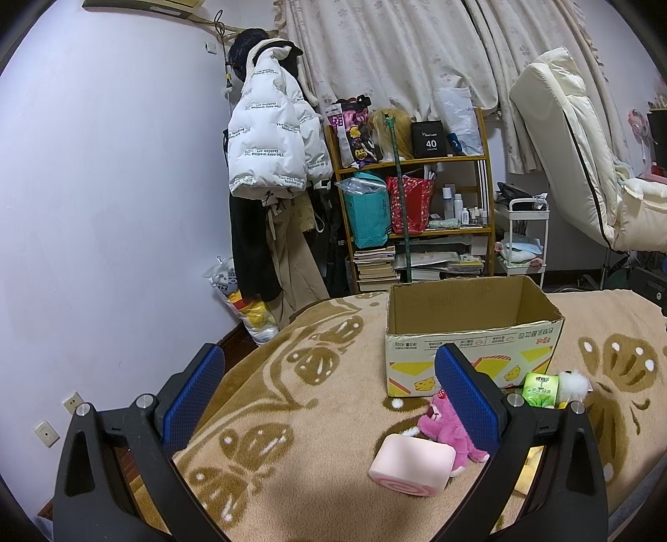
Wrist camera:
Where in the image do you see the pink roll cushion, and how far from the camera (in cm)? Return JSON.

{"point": [410, 465], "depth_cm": 18.4}

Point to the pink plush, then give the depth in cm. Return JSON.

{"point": [441, 425], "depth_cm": 23.8}

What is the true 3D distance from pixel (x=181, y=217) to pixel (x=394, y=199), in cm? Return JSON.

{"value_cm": 95.4}

